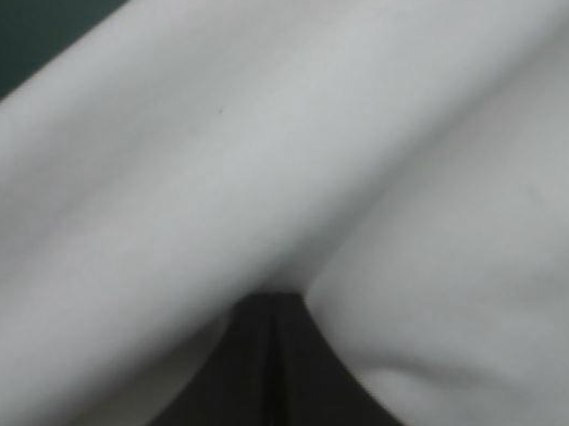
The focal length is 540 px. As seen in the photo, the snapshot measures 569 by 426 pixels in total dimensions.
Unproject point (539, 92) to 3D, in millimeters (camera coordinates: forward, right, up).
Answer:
(127, 59, 28)

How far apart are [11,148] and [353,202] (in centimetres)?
7.3

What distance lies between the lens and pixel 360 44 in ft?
0.367

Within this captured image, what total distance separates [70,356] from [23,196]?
0.112ft

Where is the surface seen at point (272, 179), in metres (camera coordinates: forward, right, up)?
(0.110, -0.002, 0.007)

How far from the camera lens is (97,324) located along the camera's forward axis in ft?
0.352

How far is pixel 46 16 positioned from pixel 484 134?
0.337 feet

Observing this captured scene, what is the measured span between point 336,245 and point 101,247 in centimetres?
5.1

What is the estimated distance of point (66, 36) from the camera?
0.387ft

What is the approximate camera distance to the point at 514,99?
0.126 meters

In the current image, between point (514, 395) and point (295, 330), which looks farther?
point (514, 395)

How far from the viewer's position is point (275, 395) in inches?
4.00

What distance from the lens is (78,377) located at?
0.109 meters

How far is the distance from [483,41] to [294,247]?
6.0 centimetres

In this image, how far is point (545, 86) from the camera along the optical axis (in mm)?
127

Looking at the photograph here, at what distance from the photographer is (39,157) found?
11.0 cm

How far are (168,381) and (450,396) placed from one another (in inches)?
2.55

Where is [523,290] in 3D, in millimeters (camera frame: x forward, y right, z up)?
(128, 55, -18)

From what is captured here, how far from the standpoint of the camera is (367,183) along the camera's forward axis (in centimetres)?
11.9
